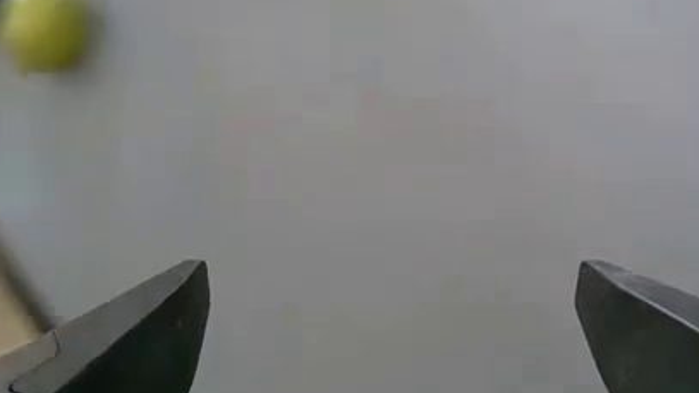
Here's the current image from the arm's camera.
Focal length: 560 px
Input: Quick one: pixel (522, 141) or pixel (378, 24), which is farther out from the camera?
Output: pixel (378, 24)
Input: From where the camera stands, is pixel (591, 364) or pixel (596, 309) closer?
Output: pixel (596, 309)
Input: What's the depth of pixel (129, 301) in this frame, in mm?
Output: 86
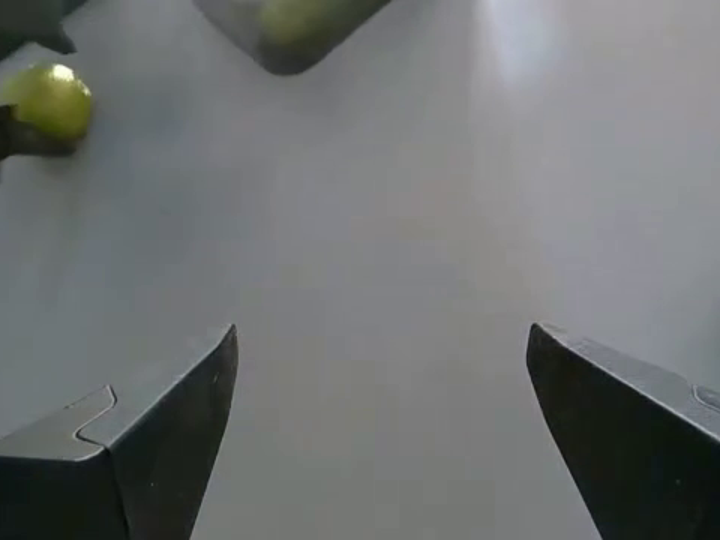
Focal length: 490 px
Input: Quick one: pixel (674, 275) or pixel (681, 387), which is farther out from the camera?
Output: pixel (674, 275)
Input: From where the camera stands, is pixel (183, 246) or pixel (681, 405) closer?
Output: pixel (681, 405)
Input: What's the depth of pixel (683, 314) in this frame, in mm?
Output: 231
